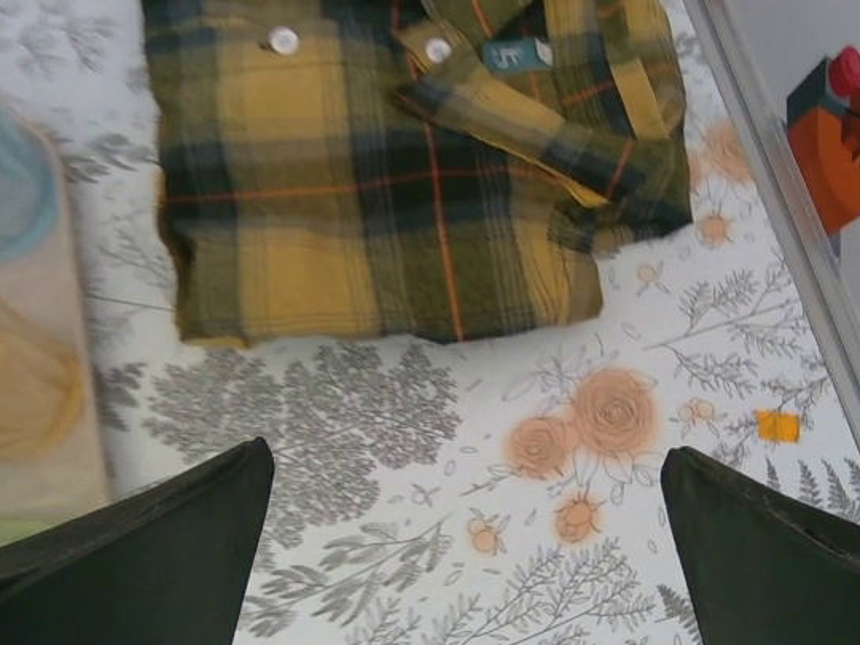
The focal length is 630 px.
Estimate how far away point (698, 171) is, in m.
0.35
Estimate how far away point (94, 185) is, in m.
0.31
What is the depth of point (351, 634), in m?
0.28
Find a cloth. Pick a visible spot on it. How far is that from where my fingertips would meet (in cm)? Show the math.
Where the fingertips would meet: pixel (465, 460), depth ≈ 14.9 cm
Cloth: pixel (368, 183), depth ≈ 29.2 cm
Ahead = object depth - fingertip depth = 29.2 - 14.9 = 14.3 cm
Right of the fingertips ≈ -4.7 cm
Down from the fingertips ≈ -11.1 cm
Straight-line distance = √(ahead² + right² + down²) = √(14.3² + (-4.7)² + (-11.1)²) = 18.7 cm
